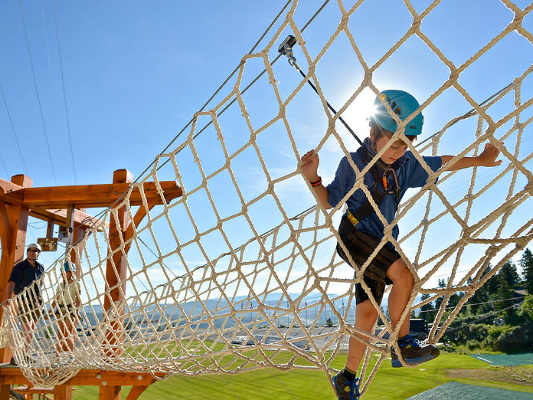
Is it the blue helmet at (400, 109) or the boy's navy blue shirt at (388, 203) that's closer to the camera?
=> The blue helmet.
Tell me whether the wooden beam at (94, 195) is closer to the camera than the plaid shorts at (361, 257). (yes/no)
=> No.
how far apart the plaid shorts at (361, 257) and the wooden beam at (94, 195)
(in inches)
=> Around 146.9 in.
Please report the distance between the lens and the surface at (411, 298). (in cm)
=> Around 164.3 cm.
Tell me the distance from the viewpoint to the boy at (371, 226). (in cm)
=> Around 185.3 cm.
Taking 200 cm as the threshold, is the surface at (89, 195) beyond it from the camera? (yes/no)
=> Yes.
